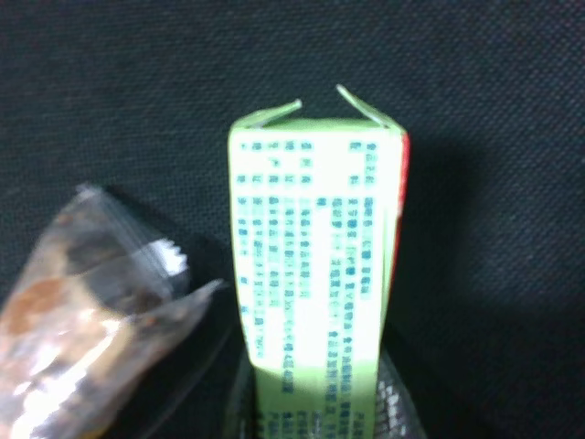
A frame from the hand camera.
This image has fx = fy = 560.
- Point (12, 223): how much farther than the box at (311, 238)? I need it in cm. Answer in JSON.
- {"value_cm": 7.0}
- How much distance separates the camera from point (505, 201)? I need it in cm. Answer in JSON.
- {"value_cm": 15.8}
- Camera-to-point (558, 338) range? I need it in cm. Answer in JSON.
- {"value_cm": 15.9}
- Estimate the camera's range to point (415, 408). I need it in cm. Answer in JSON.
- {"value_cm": 8.1}
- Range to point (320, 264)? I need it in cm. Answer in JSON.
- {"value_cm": 9.0}
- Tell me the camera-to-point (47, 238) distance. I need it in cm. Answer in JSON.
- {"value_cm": 13.9}
